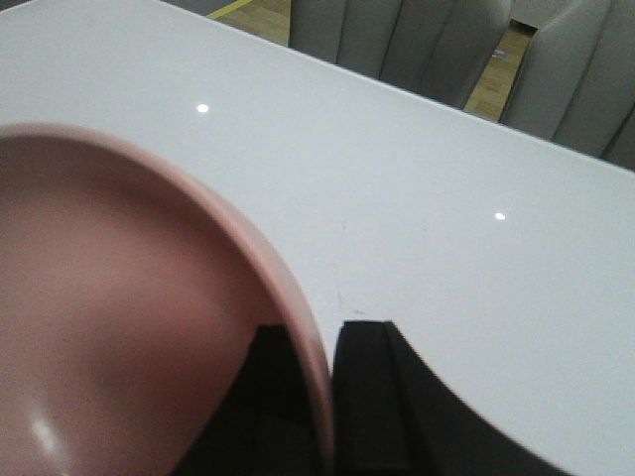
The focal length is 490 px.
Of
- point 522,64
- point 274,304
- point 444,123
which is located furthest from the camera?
point 522,64

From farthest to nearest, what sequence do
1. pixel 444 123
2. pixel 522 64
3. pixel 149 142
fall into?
pixel 522 64, pixel 444 123, pixel 149 142

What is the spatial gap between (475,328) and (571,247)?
0.176 meters

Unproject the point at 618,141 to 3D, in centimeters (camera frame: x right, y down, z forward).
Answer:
(63.6, -17.9, 103.0)

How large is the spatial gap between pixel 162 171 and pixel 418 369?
0.085 m

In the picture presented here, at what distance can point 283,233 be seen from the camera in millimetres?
491

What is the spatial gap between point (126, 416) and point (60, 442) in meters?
0.021

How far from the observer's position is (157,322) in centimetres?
16.3

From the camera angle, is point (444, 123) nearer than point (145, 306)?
No

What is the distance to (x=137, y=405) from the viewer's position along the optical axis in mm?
164

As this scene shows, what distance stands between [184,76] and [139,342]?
1.886 feet

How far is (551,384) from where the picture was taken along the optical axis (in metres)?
0.410

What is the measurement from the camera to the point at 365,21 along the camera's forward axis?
45.00 inches

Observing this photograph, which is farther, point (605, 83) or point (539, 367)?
point (605, 83)

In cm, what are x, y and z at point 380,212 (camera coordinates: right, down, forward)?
(7.2, -1.6, 53.2)

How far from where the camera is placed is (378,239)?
0.502 metres

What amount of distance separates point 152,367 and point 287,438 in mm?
94

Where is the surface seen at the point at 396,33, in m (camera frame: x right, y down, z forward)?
(0.192, -0.452, 1.146)

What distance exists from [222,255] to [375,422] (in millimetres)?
79

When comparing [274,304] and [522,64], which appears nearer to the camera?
[274,304]

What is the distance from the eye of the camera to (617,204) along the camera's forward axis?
23.46 inches

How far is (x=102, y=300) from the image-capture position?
16.4cm

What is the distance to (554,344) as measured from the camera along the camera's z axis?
439mm
